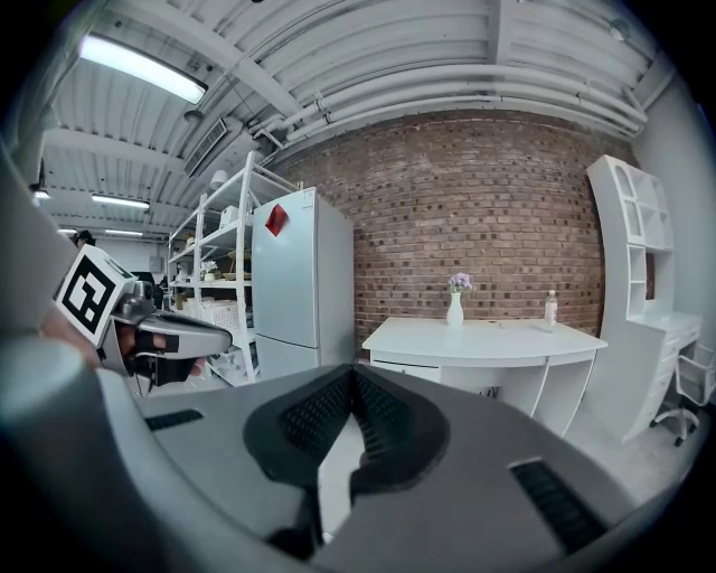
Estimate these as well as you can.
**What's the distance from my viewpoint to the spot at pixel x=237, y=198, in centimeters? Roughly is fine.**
Looks like 133 cm.

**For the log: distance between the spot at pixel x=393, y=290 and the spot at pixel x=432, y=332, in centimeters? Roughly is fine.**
It comes to 48 cm.

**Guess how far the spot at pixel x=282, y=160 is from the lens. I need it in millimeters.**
1720 mm.

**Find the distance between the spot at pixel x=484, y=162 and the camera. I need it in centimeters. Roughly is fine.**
Somewhere near 93 cm.

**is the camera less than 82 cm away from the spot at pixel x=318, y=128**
Nope.

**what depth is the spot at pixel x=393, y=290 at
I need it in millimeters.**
Close to 1259 mm.

